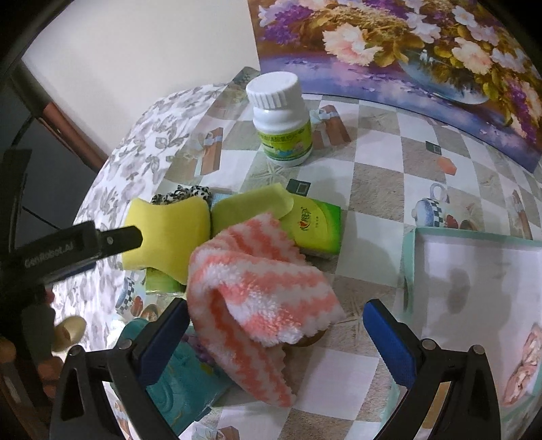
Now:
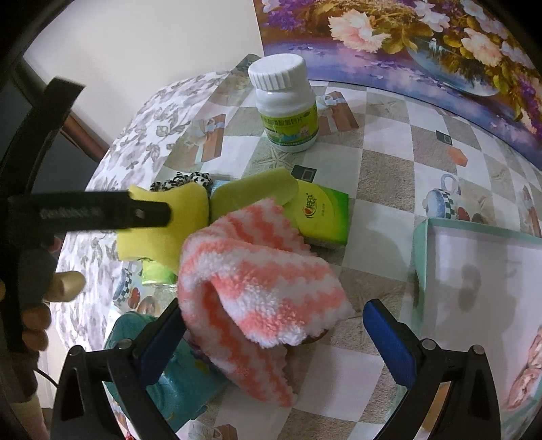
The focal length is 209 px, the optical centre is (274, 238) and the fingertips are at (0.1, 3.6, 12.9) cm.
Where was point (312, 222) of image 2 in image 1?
[306, 234]
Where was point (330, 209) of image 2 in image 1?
[323, 221]
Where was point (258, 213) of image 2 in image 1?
[257, 227]
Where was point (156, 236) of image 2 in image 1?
[159, 246]
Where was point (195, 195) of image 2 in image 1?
[197, 208]
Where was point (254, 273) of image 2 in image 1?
[256, 281]
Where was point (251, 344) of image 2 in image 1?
[254, 345]
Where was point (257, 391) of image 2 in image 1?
[258, 391]
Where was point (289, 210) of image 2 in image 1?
[285, 223]
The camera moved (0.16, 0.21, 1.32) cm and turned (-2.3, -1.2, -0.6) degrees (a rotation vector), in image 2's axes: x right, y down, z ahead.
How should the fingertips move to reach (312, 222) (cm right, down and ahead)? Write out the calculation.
Match in image 1: (306, 234)
Lens distortion: small
Corrected for the turn = (306, 234) rotated by (2.3, 1.2, 0.6) degrees = (311, 226)
Parallax in y = 226 − 222 = 4 px, too small to triangulate
Depth by eye ≈ 15.6 cm
Right of the camera = (x − centre x) × depth / focal length = (312 − 274) × 15.6 / 209 = 2.8 cm
Down from the camera = (y − centre y) × depth / focal length = (222 − 238) × 15.6 / 209 = -1.2 cm
From the fingertips = (right, down, depth) − fingertips = (2.8, -1.2, 15.6) − (0.1, 3.6, 12.9) = (2.7, -4.8, 2.7) cm
Would closing now pinch that exact spot? no
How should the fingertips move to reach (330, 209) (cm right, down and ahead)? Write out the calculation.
Match in image 1: (323, 221)
Lens distortion: small
Corrected for the turn = (323, 221) rotated by (2.3, 1.2, 0.6) degrees = (328, 213)
Parallax in y = 213 − 209 = 4 px, too small to triangulate
Depth by eye ≈ 16.2 cm
Right of the camera ≈ 4.5 cm
Down from the camera ≈ -2.4 cm
From the fingertips = (right, down, depth) − fingertips = (4.5, -2.4, 16.2) − (0.1, 3.6, 12.9) = (4.4, -6.0, 3.3) cm
Would closing now pinch that exact spot? no
